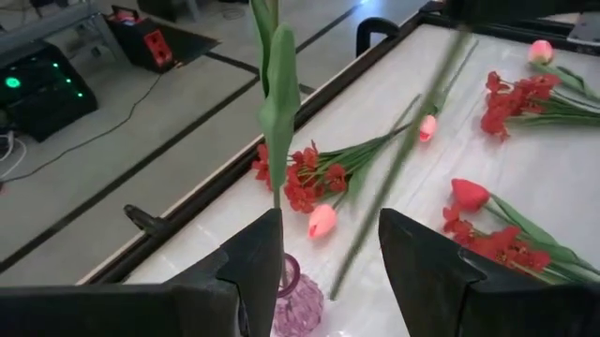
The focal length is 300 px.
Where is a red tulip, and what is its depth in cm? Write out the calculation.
Position in the image: (472, 195)
Edges: (463, 210), (472, 182)
Size in the image = √((472 − 463)² + (210 − 182)²) = 29 px
Physical size ≈ 3.5 cm
Distance = focal length × physical size ÷ size in the image = 300 × 3.5 ÷ 29 = 36.2 cm
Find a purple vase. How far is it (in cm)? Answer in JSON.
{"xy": [298, 307], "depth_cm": 26.4}
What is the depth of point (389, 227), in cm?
9.5
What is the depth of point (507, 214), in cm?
34.8
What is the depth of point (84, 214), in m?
1.531
